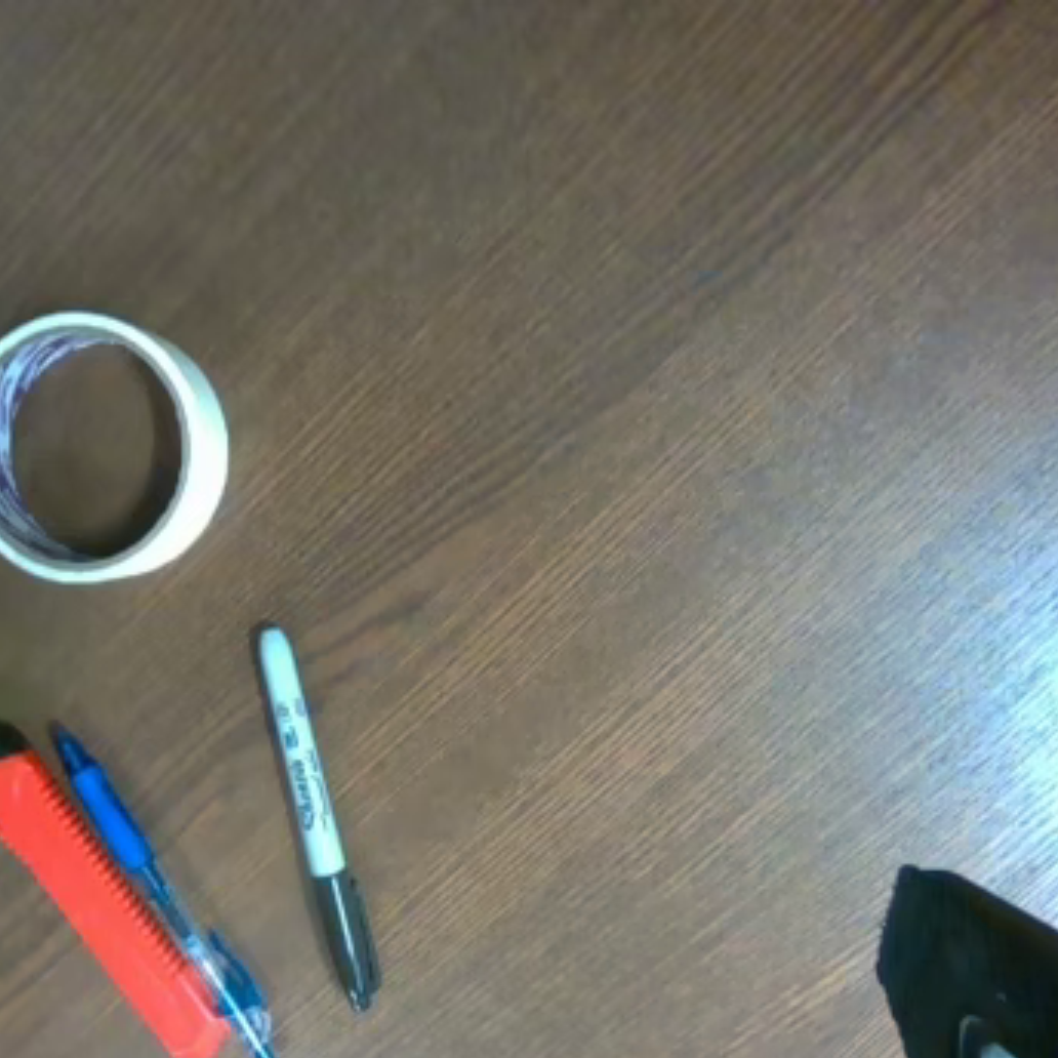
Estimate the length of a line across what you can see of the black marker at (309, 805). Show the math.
Real span ≈ 13.9 cm
Endpoints: (261, 626), (365, 1009)
Span in pixels = sqrt((365 - 261)^2 + (1009 - 626)^2) = 397 px
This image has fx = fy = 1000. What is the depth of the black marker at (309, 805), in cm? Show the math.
Distance = focal length * real span / span in pixels = 1000 * 13.9 / 397 = 35.0 cm
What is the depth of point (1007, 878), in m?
0.319
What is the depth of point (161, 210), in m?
0.352
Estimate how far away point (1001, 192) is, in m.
0.309
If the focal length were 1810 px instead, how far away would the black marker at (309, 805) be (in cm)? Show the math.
Distance = focal length * real span / span in pixels = 1810 * 13.9 / 397 = 63.4 cm
